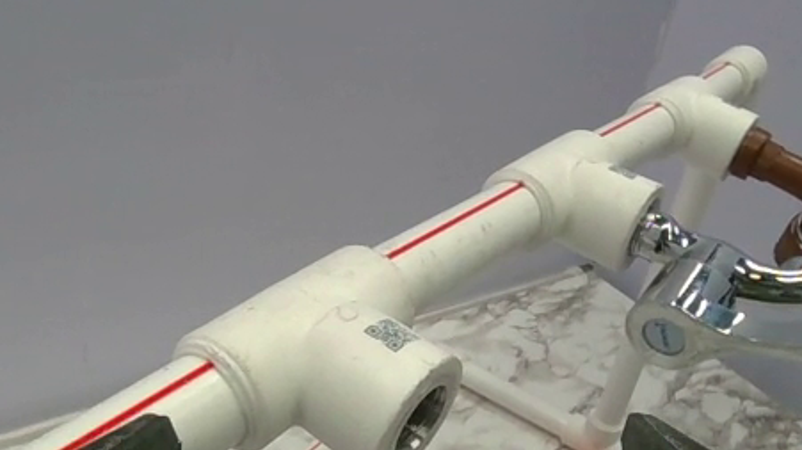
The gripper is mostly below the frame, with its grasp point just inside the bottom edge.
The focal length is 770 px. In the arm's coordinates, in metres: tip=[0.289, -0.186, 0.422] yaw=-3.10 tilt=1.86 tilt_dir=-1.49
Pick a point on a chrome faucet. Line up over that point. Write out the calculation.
Chrome faucet: pixel (685, 324)
Going straight down, the gripper lands: below the image
Offset right in the image: about 0.097 m
Offset up in the image: about 0.100 m
Image right, in the arm's axes = (cos(yaw), sin(yaw)) = (cos(-3.10), sin(-3.10)) = (-0.999, -0.042)
Image up, in the arm's axes = (-sin(yaw), cos(yaw)) = (0.042, -0.999)
Move = offset right * image right + offset up * image up = 0.097 * (-0.999, -0.042) + 0.100 * (0.042, -0.999) = (-0.093, -0.104) m
New position = tip + move = (0.289, -0.186) + (-0.093, -0.104) = (0.196, -0.290) m
Length of the move = sqrt((-0.093)^2 + (-0.104)^2) = 0.140 m
Lined up already (within 0.02 m)? 0.140 >= 0.02, so no
